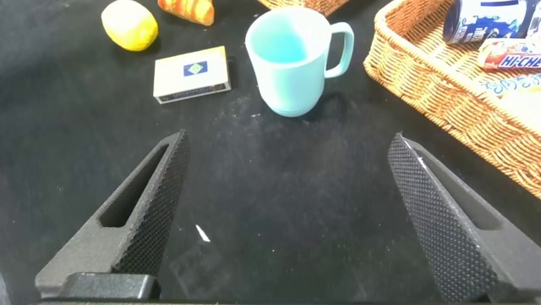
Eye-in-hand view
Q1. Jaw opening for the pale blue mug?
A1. ~90 mm

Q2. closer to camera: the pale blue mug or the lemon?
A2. The pale blue mug

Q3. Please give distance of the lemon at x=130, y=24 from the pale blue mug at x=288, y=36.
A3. ~228 mm

